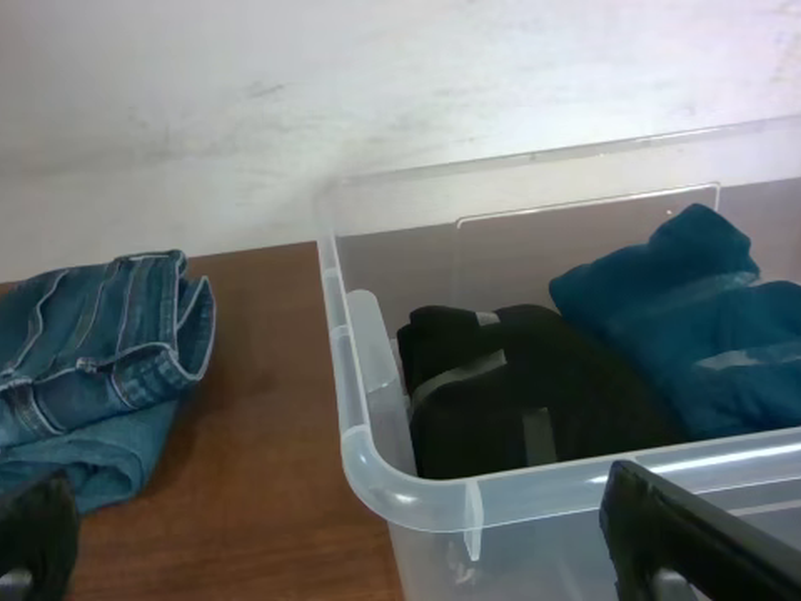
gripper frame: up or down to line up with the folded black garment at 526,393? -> Go down.
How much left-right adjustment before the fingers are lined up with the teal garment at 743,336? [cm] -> Close to 21.3 cm right.
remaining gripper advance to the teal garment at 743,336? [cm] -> About 17.9 cm along the axis.
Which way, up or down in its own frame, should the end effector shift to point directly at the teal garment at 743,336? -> It's down.
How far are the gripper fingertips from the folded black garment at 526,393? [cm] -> It's 19.6 cm.
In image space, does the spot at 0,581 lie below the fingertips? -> Yes.
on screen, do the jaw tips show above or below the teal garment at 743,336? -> The jaw tips appear below the teal garment at 743,336 in the photo.
